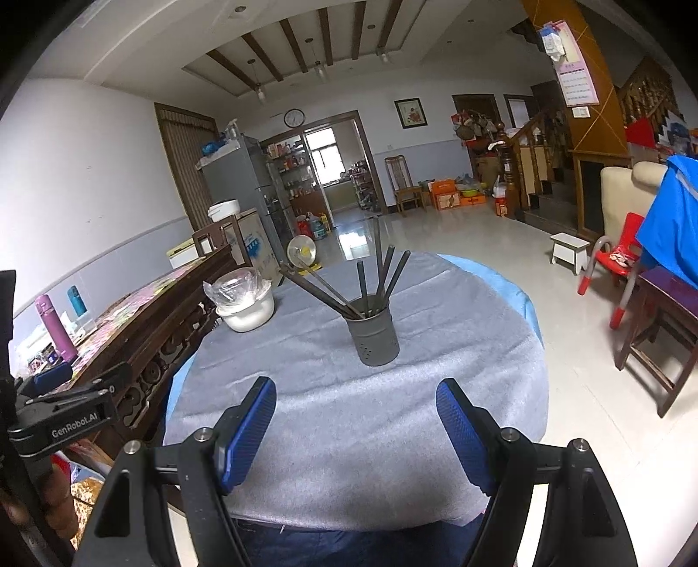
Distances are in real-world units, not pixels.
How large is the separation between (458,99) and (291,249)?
13.131 feet

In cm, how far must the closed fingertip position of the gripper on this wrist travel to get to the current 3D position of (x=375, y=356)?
31.5

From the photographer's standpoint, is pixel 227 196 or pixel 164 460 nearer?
pixel 164 460

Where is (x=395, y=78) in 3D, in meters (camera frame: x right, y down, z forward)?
(0.730, -3.848, 3.247)

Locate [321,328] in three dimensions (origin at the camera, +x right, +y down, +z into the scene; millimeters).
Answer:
(-70, 48, 610)

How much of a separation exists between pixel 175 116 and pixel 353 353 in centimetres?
338.9

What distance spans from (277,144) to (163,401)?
4.57 meters

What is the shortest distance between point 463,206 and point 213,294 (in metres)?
4.00

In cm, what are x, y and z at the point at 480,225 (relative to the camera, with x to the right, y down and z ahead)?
(148.0, -95.3, 275.5)

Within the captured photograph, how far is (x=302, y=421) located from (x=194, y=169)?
3164 millimetres

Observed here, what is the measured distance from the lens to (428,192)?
157.49 inches

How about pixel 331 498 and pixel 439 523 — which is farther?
pixel 331 498

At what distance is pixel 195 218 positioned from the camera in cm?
232.5

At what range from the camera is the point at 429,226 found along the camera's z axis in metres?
3.18

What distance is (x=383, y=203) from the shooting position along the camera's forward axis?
4399mm

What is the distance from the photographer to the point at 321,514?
23.8 cm

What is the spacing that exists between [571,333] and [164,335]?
166.9cm

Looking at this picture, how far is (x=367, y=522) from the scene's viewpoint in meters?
0.22

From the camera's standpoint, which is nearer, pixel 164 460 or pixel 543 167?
pixel 164 460

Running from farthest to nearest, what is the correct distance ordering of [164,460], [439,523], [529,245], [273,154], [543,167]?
[273,154]
[543,167]
[529,245]
[439,523]
[164,460]

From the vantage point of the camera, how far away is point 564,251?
142.1 centimetres

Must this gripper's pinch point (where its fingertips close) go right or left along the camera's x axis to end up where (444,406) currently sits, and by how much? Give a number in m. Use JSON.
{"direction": "right", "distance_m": 0.039}

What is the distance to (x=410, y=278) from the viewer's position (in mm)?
701

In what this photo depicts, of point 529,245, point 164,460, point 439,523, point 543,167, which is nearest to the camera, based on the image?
point 164,460

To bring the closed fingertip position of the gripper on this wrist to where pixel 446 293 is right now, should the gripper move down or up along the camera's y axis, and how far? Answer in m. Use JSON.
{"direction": "up", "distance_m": 0.068}

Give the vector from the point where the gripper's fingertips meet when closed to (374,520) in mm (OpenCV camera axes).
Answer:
(23, 192, 92)

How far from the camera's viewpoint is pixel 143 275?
151.7 centimetres
